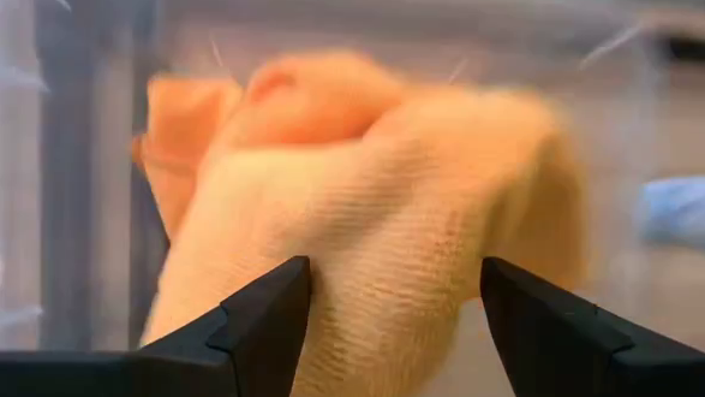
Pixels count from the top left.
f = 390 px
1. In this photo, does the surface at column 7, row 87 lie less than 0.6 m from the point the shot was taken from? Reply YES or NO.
YES
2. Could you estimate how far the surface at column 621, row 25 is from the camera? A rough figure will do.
31 cm
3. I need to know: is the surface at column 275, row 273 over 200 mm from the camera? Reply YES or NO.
NO
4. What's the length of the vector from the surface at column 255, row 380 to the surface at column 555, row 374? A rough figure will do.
6 cm
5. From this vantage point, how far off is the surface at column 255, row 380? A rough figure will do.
7 cm
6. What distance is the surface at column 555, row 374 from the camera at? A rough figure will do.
7 cm
